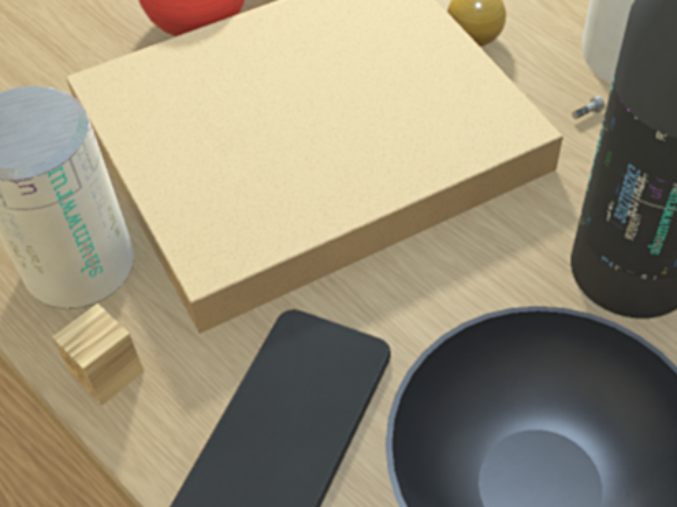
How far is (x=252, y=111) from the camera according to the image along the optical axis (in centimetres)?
63.9

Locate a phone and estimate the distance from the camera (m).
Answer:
[279,443], 0.525 m

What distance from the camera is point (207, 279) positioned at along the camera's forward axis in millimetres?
561

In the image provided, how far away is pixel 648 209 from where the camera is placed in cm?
49.7

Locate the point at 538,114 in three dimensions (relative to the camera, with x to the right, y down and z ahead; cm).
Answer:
(12.8, -8.9, 62.8)

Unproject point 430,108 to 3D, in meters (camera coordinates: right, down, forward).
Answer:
(0.059, -0.093, 0.635)

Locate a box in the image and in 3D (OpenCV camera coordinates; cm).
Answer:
[308,137], at (-1.9, -7.3, 62.4)

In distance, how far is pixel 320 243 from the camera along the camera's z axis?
57.3 cm

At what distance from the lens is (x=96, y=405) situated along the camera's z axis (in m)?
0.554

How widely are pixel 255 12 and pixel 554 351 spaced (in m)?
0.328

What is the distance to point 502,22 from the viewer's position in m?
0.694

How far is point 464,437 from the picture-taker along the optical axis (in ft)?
1.716

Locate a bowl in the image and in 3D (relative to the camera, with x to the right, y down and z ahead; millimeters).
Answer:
(553,458), at (113, 108, 517)

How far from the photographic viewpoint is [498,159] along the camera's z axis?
60.6cm

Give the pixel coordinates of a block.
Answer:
[99,354]
